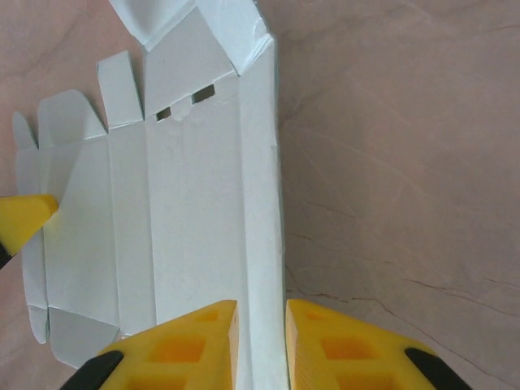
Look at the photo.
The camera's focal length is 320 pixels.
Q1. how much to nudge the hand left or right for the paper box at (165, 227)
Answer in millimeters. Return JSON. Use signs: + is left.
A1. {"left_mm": 56}

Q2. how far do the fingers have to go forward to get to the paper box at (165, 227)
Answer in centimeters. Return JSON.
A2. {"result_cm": 9.3}

